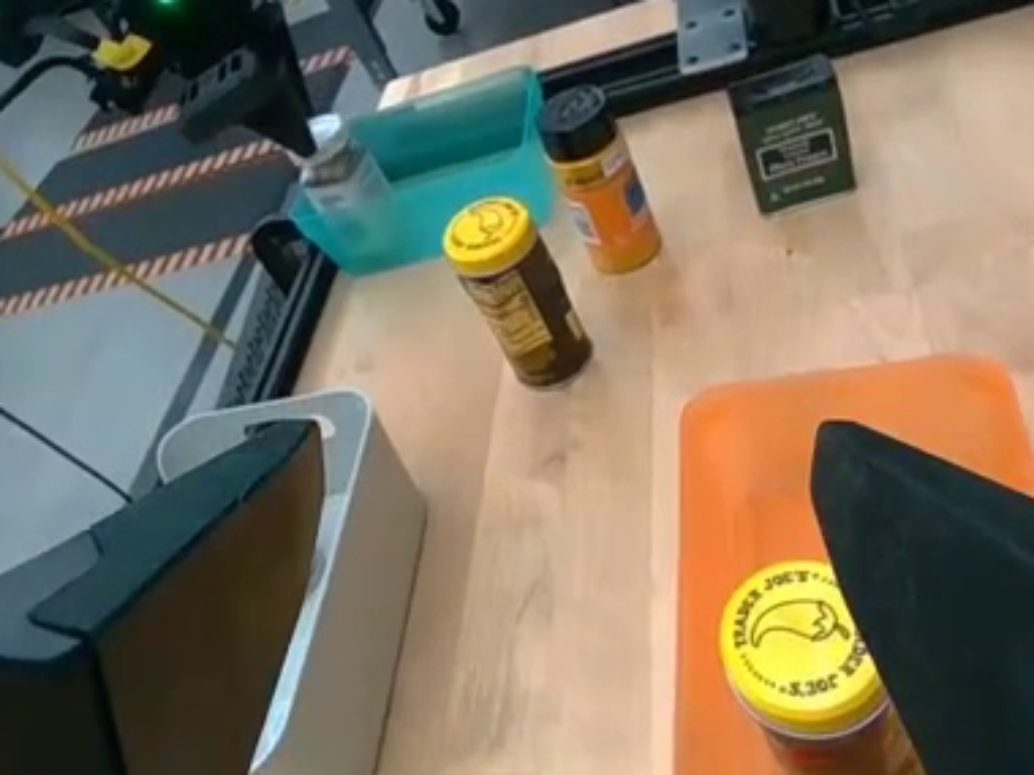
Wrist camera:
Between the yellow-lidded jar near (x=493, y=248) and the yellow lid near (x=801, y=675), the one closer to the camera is the yellow lid.
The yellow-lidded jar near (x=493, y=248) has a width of 1.9 inches.
